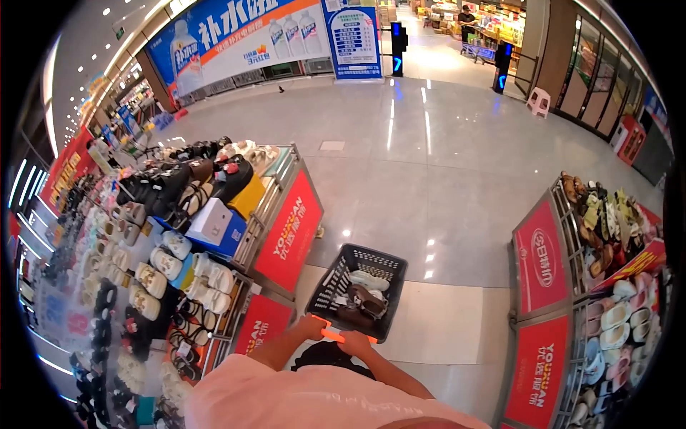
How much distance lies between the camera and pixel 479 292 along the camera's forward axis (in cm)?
140.5

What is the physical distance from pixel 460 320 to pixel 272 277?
130.5 centimetres

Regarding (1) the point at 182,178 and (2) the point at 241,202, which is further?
(2) the point at 241,202

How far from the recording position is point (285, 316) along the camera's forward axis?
1.286 m

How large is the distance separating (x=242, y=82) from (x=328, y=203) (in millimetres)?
4742

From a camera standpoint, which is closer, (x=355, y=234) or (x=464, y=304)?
(x=464, y=304)

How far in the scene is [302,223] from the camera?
1445 millimetres

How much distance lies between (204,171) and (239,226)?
0.355 m

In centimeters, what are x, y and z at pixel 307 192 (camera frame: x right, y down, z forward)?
(-24.0, -15.1, 141.8)

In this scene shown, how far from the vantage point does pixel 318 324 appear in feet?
2.172

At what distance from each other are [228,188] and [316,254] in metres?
1.051

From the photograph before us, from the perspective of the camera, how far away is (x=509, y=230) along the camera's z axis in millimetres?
1585

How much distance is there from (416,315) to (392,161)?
148.0 cm

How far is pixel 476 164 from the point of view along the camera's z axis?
190.1 cm

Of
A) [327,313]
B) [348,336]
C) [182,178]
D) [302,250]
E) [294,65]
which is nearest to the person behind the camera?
[348,336]

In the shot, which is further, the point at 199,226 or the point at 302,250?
the point at 302,250

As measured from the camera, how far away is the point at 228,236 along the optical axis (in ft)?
2.662

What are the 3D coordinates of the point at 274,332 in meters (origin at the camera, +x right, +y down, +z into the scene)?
(-0.428, 0.716, 1.165)

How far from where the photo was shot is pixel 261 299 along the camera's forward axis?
39.33 inches

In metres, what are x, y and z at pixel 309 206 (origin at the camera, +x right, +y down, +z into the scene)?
(-0.237, -0.059, 1.489)

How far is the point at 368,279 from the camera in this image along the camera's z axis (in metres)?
1.416

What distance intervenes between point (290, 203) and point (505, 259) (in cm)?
178.0

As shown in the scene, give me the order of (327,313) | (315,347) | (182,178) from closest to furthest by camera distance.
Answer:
(182,178)
(315,347)
(327,313)
